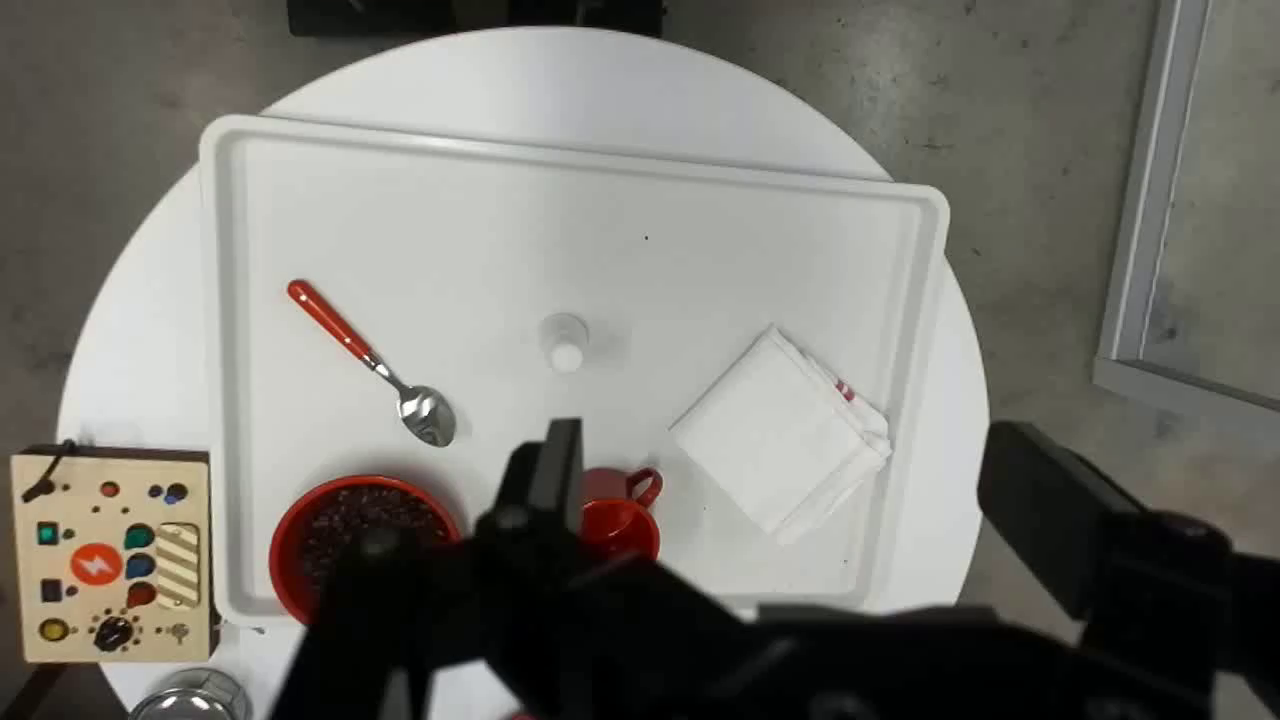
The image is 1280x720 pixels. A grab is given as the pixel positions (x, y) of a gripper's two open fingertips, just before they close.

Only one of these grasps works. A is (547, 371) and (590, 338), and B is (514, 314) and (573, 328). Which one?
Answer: A

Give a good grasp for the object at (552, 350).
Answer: [[532, 353], [595, 340]]

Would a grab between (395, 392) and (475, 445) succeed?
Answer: Yes

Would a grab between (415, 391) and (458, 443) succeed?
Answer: Yes

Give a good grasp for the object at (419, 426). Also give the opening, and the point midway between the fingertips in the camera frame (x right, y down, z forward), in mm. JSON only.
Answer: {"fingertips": [[389, 420], [480, 427]], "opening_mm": 80, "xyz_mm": [-189, 56, 668]}

